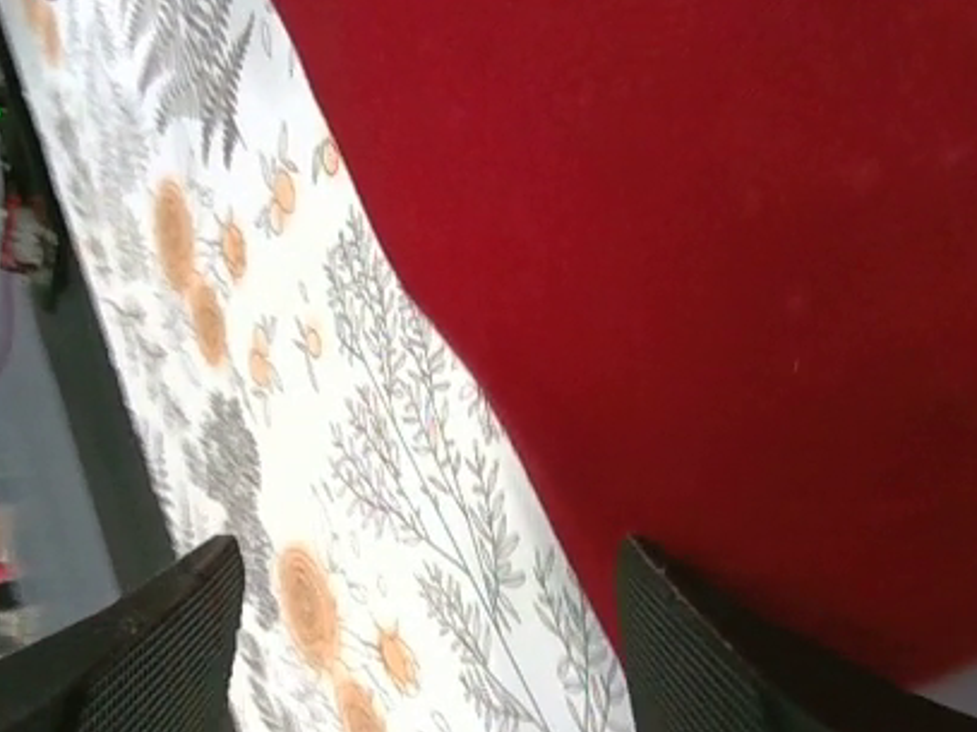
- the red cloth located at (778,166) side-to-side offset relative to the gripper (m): 0.045 to the right
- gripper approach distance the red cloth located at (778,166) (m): 0.022
